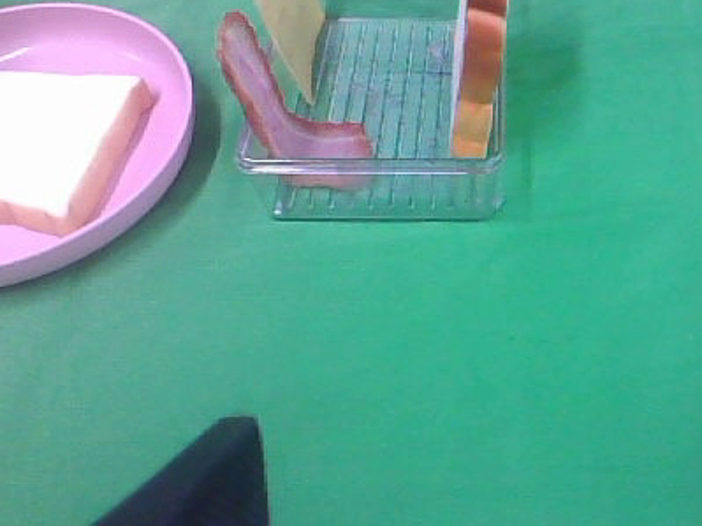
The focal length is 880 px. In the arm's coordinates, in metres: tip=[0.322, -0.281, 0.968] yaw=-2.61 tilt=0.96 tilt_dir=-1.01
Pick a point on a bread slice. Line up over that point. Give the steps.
Bread slice: pixel (18, 148)
Where the gripper would land: below the picture
Gap right in the picture ≈ -0.245 m
Gap up in the picture ≈ 0.265 m
Picture right, in the arm's axes = (cos(yaw), sin(yaw)) = (cos(-2.61), sin(-2.61)) = (-0.862, -0.507)
Picture up, in the arm's axes = (-sin(yaw), cos(yaw)) = (0.507, -0.862)
Move = gap right * picture right + gap up * picture up = -0.245 * (-0.862, -0.507) + 0.265 * (0.507, -0.862) = (0.346, -0.104) m
Target = tip + move = (0.322, -0.281) + (0.346, -0.104) = (0.668, -0.385) m
Distance to move = sqrt(0.346^2 + (-0.104)^2) = 0.361 m
Lined up already (within 0.02 m)? 0.361 >= 0.02, so no
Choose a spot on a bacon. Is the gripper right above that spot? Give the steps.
Bacon: pixel (292, 136)
Where the gripper would land: below the picture
Gap right in the picture ≈ -0.101 m
Gap up in the picture ≈ 0.272 m
Picture right, in the arm's axes = (cos(yaw), sin(yaw)) = (cos(-2.61), sin(-2.61)) = (-0.862, -0.507)
Picture up, in the arm's axes = (-sin(yaw), cos(yaw)) = (0.507, -0.862)
Move = gap right * picture right + gap up * picture up = -0.101 * (-0.862, -0.507) + 0.272 * (0.507, -0.862) = (0.225, -0.183) m
Target = tip + move = (0.322, -0.281) + (0.225, -0.183) = (0.547, -0.464) m
Distance to move = sqrt(0.225^2 + (-0.183)^2) = 0.290 m
Lined up (within 0.02 m)? 0.290 >= 0.02, so no
